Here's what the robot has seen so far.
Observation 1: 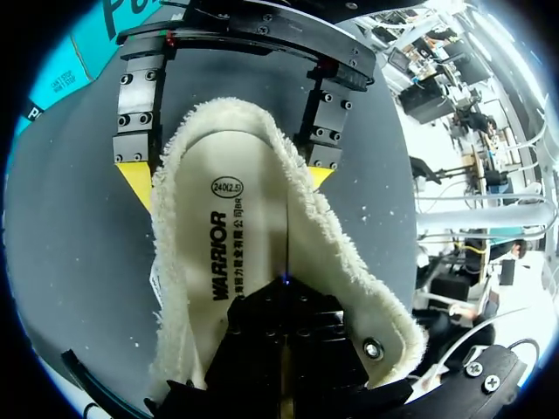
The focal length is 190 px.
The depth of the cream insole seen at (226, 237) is 9.2 cm.
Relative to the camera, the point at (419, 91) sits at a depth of 120.8 cm.
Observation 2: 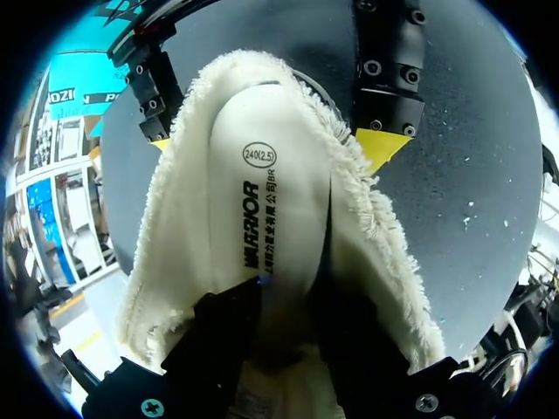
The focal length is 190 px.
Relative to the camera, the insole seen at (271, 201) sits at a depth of 9.1 cm.
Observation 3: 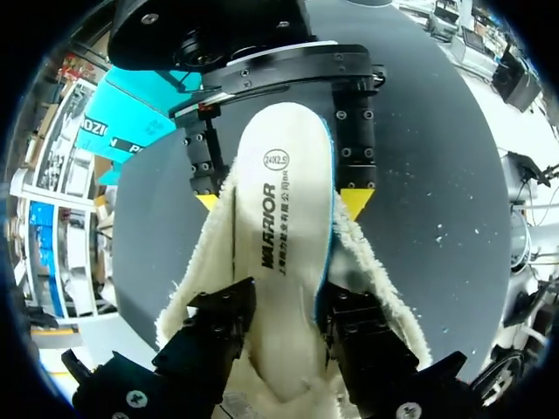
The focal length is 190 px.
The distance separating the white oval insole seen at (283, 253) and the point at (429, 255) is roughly 10.9 cm.
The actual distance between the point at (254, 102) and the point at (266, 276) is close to 18.0 cm.
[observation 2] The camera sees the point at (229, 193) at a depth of 9.6 cm.
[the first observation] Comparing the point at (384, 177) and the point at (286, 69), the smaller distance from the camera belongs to the point at (286, 69).
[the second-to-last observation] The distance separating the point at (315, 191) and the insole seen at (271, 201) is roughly 2.2 cm.
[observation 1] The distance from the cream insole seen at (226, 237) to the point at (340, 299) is 6.5 cm.
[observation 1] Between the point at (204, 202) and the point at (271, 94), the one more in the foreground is the point at (204, 202).
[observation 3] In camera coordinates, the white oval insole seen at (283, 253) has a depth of 10.8 cm.
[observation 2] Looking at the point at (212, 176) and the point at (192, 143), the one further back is the point at (212, 176).
